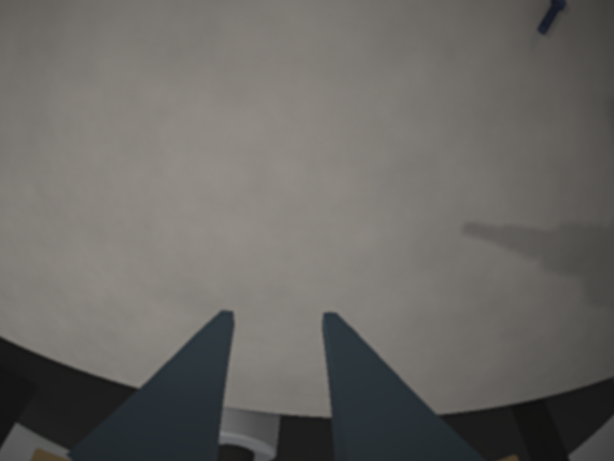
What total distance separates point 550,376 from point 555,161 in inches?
10.38

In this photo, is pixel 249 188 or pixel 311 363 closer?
pixel 249 188

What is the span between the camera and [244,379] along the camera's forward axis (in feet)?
0.804

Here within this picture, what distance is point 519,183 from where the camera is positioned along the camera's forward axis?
0.161 meters

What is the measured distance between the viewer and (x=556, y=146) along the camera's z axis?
14.9 cm

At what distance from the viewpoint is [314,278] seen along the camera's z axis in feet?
0.634

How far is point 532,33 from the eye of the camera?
0.394 feet

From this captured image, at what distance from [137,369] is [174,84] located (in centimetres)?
25.4

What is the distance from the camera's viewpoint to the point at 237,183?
16.5 centimetres

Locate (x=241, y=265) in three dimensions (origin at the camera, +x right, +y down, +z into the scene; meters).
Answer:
(-0.040, 0.021, 0.190)

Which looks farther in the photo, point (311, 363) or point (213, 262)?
point (311, 363)

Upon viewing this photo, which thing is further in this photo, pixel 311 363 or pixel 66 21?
pixel 311 363

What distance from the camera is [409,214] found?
17.2cm

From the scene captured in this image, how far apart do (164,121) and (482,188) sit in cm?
18.1

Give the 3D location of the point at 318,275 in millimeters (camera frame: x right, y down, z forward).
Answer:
(7, 28, 192)

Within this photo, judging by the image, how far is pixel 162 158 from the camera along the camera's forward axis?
158 millimetres

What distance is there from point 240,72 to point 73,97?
0.344ft
